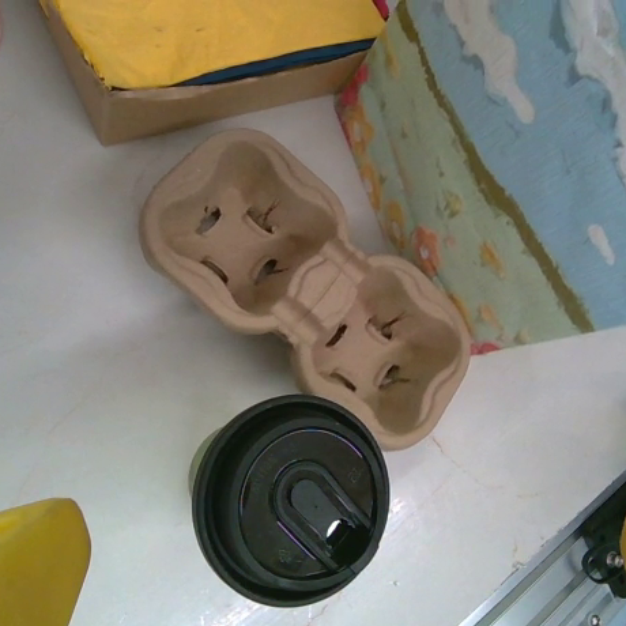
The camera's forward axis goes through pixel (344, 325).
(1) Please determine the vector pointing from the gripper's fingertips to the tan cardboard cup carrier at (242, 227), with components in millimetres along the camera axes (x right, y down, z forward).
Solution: (-67, -98, 250)
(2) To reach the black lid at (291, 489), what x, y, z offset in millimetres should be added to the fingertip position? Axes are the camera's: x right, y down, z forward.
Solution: (-23, 32, 126)
